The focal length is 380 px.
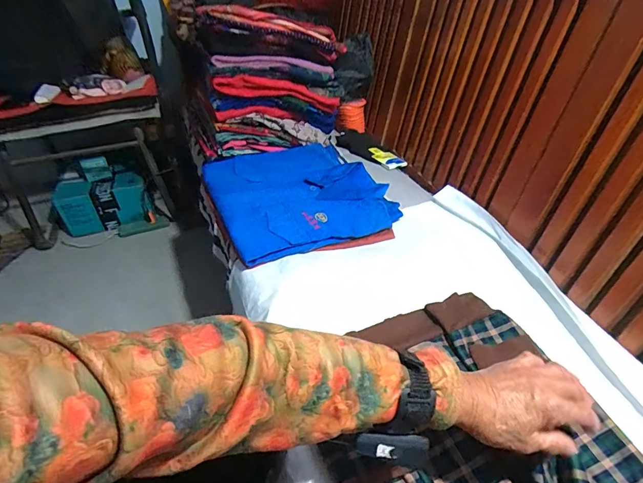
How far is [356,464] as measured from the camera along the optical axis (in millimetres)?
426

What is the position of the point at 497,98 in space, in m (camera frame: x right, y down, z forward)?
(0.329, -0.269, 0.717)

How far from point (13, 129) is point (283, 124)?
29.62 inches

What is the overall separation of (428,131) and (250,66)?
431 mm

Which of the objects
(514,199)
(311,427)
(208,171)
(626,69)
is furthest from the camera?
(208,171)

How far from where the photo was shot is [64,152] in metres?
1.177

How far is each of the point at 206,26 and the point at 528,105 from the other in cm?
63.9

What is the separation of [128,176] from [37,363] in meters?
1.227

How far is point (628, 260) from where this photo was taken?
0.534 metres

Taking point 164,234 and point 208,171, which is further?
point 164,234

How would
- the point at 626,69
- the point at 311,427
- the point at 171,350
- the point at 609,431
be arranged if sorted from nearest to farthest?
the point at 171,350
the point at 311,427
the point at 609,431
the point at 626,69

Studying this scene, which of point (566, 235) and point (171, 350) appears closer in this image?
point (171, 350)

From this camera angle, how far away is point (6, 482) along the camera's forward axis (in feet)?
0.566

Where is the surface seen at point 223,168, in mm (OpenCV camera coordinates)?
(-226, -169, 884)

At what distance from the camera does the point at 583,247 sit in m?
0.589

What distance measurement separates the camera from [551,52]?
1.989 feet

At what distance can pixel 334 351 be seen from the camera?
31.7 centimetres

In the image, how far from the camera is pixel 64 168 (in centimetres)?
126.5

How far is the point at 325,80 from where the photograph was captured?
0.871m

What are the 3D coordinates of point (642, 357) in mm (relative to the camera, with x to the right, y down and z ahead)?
(440, 159, 524)

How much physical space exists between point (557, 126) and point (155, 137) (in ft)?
3.474

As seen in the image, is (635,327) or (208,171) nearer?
(635,327)
